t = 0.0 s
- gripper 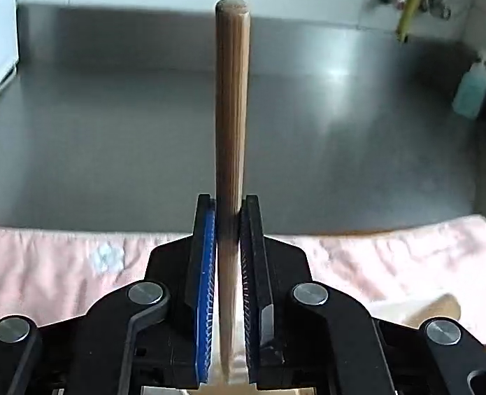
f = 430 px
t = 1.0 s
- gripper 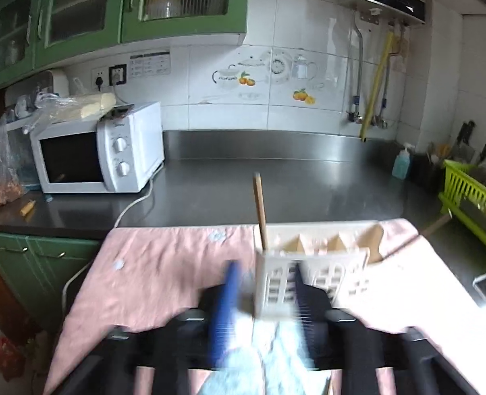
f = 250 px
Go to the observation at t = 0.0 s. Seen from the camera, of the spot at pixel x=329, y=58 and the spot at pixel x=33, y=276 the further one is the spot at pixel x=329, y=58.
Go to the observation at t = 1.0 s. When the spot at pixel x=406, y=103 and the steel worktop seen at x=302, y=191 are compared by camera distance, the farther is the spot at pixel x=406, y=103.
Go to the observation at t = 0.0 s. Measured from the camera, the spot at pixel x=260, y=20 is 87.5 cm away.
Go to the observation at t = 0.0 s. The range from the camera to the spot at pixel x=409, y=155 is 74.6 cm.
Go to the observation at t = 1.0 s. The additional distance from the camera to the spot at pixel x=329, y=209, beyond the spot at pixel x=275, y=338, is 36.6 cm.
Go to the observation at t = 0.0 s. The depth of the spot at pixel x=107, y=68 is 84.5 cm.
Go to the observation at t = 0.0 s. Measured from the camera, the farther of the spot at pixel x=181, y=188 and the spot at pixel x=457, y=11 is the spot at pixel x=457, y=11.
